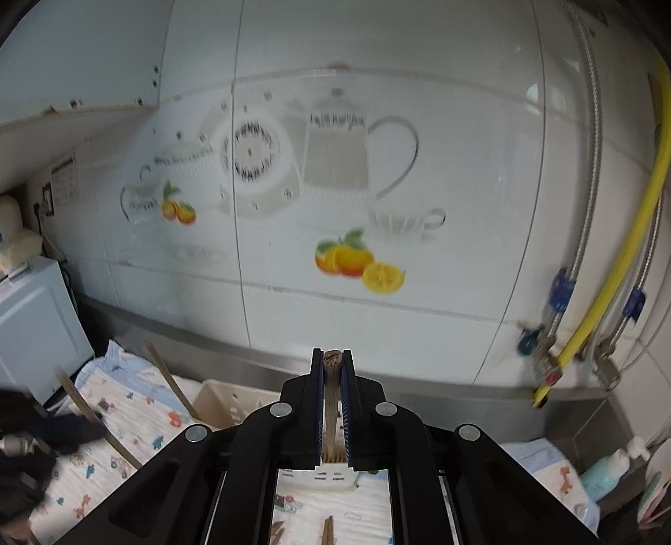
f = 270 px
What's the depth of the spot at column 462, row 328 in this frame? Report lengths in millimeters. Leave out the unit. 298
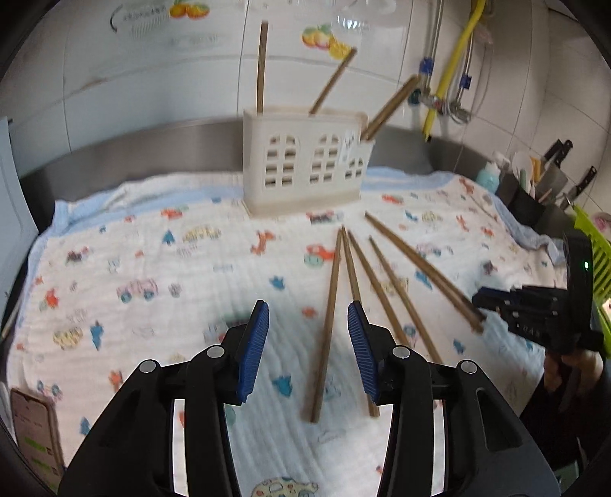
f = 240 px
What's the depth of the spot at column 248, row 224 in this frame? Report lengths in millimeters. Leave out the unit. 305
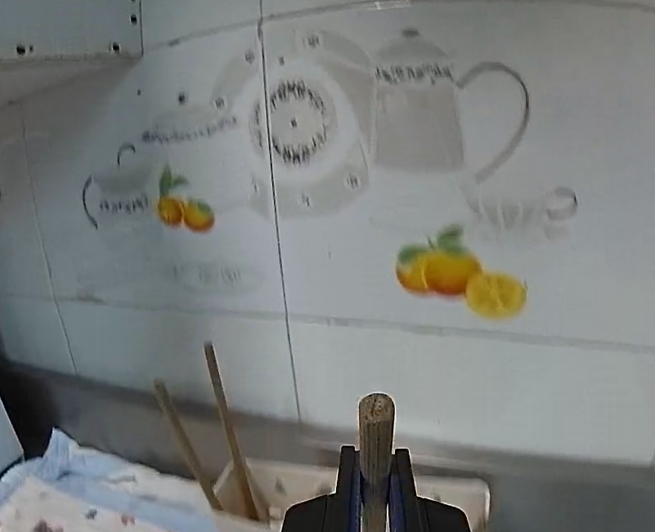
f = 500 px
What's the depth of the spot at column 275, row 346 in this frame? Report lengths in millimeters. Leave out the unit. 453
